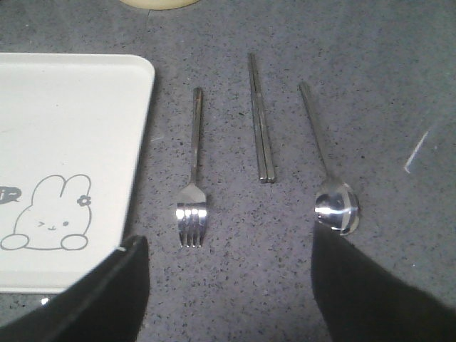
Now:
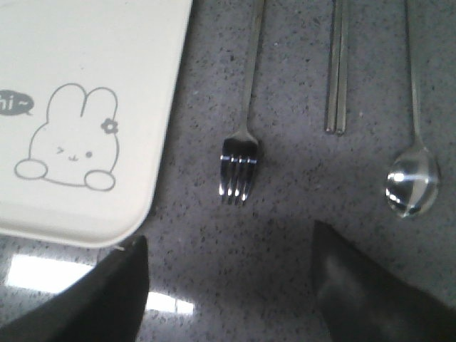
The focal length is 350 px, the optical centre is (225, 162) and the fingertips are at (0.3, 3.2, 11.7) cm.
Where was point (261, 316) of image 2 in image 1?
[228, 338]
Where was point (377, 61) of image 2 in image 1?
[291, 132]
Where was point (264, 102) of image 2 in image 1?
[209, 168]
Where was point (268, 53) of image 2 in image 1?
[208, 137]
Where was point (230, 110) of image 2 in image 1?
[183, 177]
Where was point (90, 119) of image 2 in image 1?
[67, 198]
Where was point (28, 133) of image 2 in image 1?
[14, 215]
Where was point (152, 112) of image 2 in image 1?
[119, 186]
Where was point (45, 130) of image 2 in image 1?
[29, 211]
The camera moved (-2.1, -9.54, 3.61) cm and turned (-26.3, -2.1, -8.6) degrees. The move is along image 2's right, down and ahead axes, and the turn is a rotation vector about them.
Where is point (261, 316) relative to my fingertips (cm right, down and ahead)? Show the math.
In image 1: (228, 338)
Lens distortion: small
Corrected for the turn = (228, 338) rotated by (26.3, 2.1, 8.6) degrees = (228, 165)
Shift in y = 165 - 316 = -151 px
Pixels from centre = 165 - 162 = 3 px
Depth = (focal length * move down - pixels from centre * move ahead) / shift = (350 * (-9.54) - 3 * 3.61) / (-151) = (-3339 - 10.83) / (-151) = -3349.83 / (-151) = 22.2 cm
Right of the camera = (x - centre x) * depth / focal length = (261 - 225) * 22.2 / 350 = 2.3 cm
Down from the camera = (y - centre y) * depth / focal length = (316 - 162) * 22.2 / 350 = 9.8 cm
Offset = (right, down, depth) - fingertips = (2.3, 9.8, 22.2) - (0.3, 3.2, 11.7) = (2.0, 6.6, 10.5) cm
If I closed now, would that point be between the fingertips? no
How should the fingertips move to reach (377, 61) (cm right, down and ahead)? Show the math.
In image 1: (291, 132)
Lens distortion: small
Corrected for the turn = (291, 132) rotated by (26.3, 2.1, 8.6) degrees = (334, -36)
Shift in y = -36 - 61 = -97 px
Pixels from centre = -36 - 162 = -198 px
Depth = (focal length * move down - pixels from centre * move ahead) / shift = (350 * (-9.54) - (-198) * 3.61) / (-97) = (-3339 - (-714.78)) / (-97) = -2624.22 / (-97) = 27.1 cm
Right of the camera ≈ 11.6 cm
Down from the camera ≈ -7.7 cm
Offset = (right, down, depth) - fingertips = (11.6, -7.7, 27.1) - (0.3, 3.2, 11.7) = (11.3, -10.9, 15.4) cm
If I closed now, would that point be between the fingertips? no
